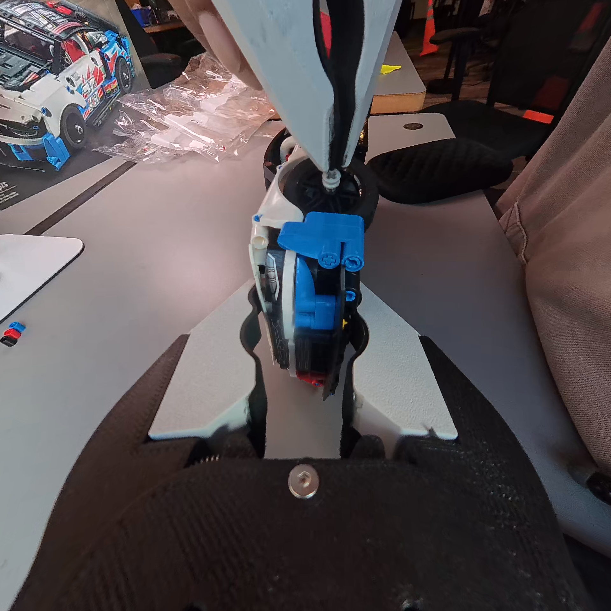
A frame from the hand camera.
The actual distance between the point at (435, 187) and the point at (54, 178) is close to 25 in.
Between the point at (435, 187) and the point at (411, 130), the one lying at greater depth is the point at (411, 130).
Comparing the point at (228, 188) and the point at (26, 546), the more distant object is the point at (228, 188).
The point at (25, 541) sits 6 in from the camera.
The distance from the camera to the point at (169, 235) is 13 in.
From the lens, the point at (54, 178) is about 18 in away.
